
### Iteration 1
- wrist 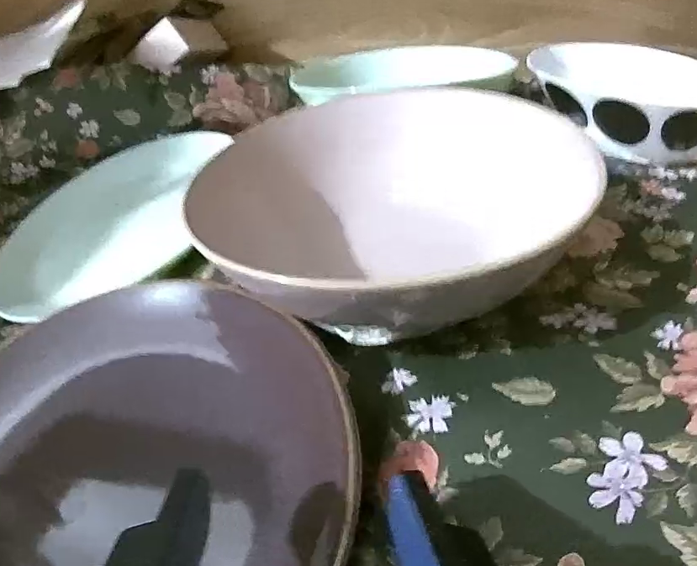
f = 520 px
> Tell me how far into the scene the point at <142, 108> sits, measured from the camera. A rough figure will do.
Looks like 34 centimeters.
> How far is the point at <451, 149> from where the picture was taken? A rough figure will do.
That's 24 centimeters.
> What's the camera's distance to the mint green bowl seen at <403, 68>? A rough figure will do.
I'd estimate 37 centimeters.
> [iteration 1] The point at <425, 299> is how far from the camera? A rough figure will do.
It's roughly 14 centimeters from the lens.
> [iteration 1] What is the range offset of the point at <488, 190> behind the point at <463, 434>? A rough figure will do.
The point at <488, 190> sits 8 centimeters further back.

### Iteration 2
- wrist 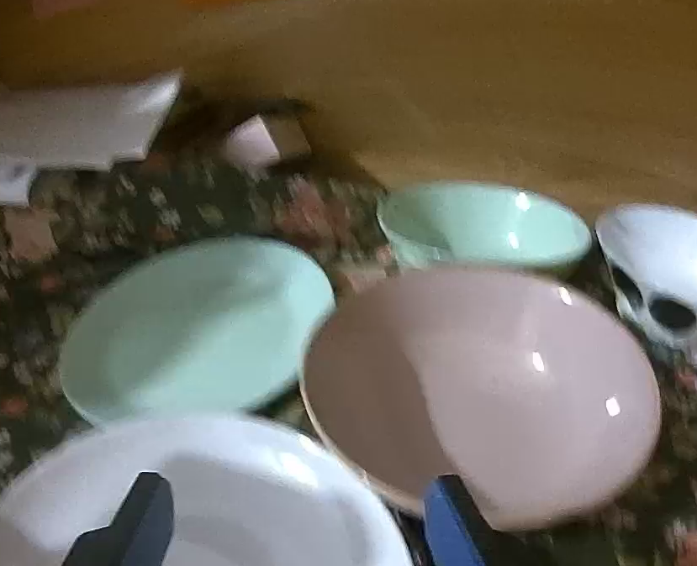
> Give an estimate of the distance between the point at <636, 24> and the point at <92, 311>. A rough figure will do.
approx 46 centimeters
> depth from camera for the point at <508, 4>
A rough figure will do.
33 centimeters, roughly.
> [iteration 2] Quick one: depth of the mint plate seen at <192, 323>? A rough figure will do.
Around 34 centimeters.
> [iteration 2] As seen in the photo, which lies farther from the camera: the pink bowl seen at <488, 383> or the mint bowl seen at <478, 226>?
My answer is the mint bowl.
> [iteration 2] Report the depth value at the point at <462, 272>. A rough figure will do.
Roughly 28 centimeters from the viewpoint.
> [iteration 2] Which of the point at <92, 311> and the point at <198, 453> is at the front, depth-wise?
The point at <198, 453> is nearer.
